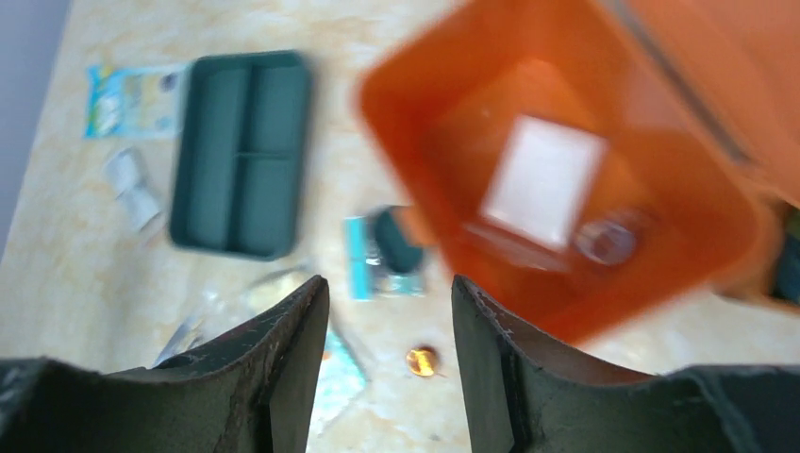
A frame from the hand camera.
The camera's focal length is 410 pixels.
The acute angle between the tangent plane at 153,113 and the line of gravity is 89°.
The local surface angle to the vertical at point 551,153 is 88°.
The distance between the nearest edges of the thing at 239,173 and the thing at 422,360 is 15 centimetres.
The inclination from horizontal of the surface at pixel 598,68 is 90°.
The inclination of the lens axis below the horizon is 71°.
